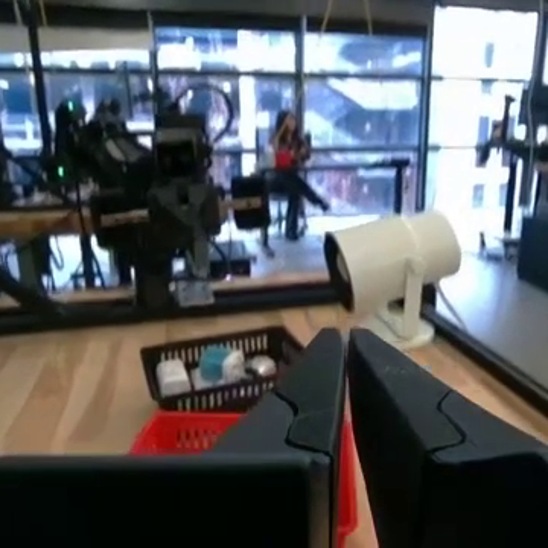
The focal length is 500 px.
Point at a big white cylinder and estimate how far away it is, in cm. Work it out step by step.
Location: (369, 250)
Opposite edges: (383, 220), (403, 295)
Apparent span = sqrt((403 - 383)**2 + (295 - 220)**2) = 78 px
Physical span ~ 9.5 cm
Depth = focal length * physical span / apparent span = 500 * 9.5 / 78 = 60.9 cm
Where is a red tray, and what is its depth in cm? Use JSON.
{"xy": [177, 433], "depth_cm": 38.1}
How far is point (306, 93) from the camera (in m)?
4.317
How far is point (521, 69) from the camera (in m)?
4.690
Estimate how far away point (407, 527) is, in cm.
6.8
